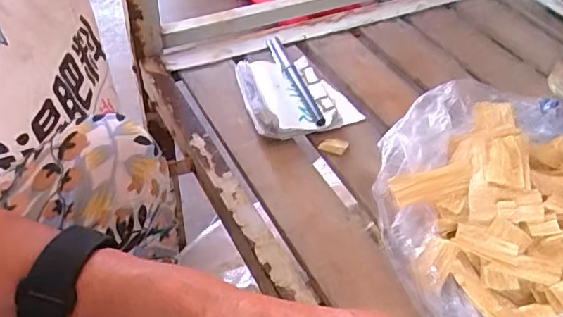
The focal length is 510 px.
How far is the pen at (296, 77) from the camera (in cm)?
50.8
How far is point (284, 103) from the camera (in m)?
0.478
